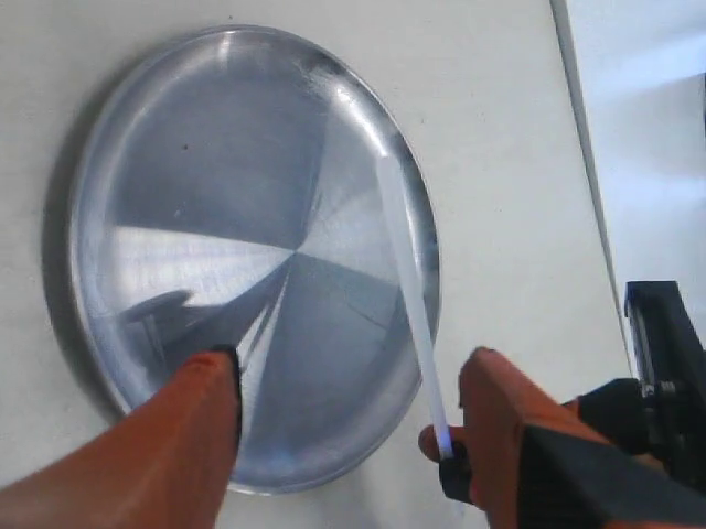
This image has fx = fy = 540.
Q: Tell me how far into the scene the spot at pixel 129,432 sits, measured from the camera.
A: 8.0 cm
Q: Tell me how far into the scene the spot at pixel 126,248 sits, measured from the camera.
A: 24.9 cm
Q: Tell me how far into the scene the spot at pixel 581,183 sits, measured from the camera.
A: 67.1 cm
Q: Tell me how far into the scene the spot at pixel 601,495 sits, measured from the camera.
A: 6.6 cm
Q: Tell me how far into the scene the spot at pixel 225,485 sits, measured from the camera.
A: 10.9 cm
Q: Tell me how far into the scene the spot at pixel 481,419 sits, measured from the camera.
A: 10.7 cm
